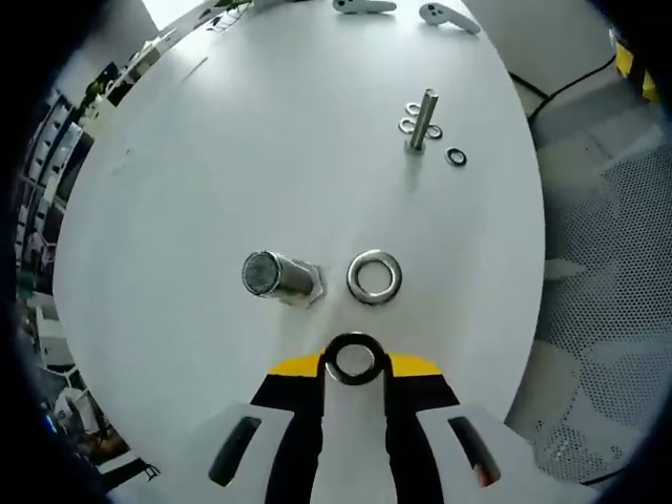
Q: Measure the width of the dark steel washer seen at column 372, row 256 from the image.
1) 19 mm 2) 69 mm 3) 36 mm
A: 3)
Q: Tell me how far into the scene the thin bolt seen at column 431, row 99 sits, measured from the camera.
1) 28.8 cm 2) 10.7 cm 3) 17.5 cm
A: 2)
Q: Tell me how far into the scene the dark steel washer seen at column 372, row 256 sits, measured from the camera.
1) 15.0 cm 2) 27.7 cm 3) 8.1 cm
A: 1)
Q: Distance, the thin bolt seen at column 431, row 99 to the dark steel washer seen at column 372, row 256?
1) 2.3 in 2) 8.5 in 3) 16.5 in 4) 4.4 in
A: 4)
